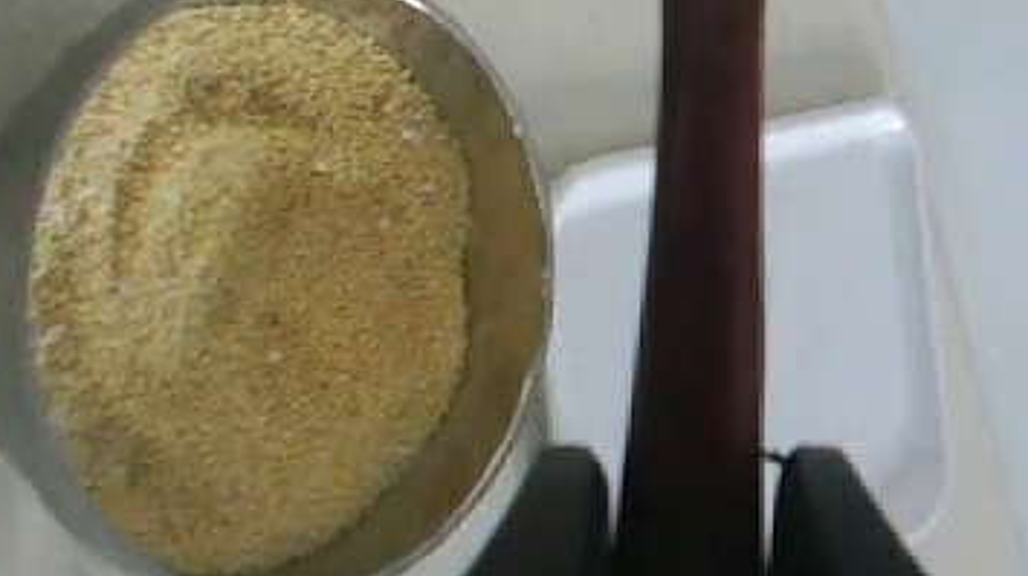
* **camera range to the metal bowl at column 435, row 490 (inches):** 13
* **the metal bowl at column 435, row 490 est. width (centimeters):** 14
